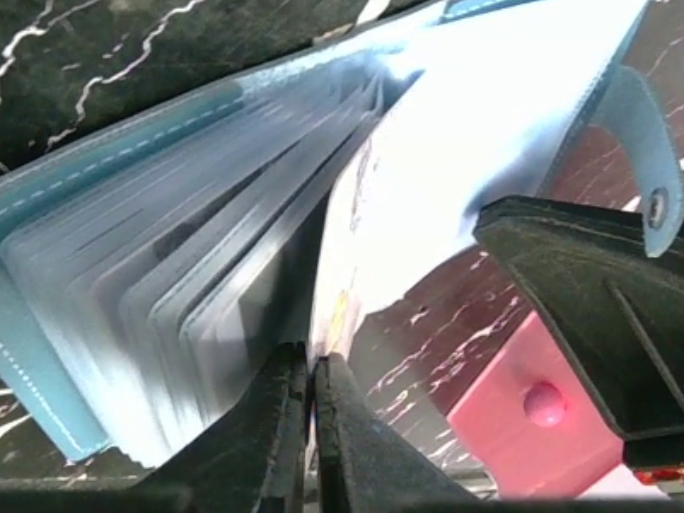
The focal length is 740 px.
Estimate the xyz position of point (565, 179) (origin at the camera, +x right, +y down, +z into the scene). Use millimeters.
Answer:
(73, -25, 246)

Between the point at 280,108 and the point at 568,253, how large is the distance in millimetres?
103

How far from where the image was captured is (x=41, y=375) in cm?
14.7

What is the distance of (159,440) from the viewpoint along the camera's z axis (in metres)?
0.17

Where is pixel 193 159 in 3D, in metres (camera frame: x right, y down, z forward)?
(-0.025, -0.016, 0.123)

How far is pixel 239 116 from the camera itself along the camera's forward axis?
0.414 ft

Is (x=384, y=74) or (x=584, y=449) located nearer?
(x=384, y=74)

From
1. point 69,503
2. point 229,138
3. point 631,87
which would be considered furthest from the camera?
point 631,87

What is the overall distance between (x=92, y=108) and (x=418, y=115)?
6.9cm

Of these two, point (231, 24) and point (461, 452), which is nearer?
point (231, 24)

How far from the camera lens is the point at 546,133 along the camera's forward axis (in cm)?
19.4

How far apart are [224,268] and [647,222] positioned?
4.35 inches

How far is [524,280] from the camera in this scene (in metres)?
0.21

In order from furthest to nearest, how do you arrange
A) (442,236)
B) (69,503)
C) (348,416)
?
(442,236) > (348,416) > (69,503)

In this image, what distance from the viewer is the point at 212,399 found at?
148mm

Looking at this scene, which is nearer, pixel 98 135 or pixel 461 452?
pixel 98 135

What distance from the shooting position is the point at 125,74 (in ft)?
0.37

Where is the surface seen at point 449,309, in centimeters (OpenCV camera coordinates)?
(4.0, 2.0, 28.0)

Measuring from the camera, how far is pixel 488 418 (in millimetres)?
389

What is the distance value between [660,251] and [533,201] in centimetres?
3.7

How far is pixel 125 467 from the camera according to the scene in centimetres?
22.6

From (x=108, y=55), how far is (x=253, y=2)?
2.4 cm

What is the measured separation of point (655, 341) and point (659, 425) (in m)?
0.03
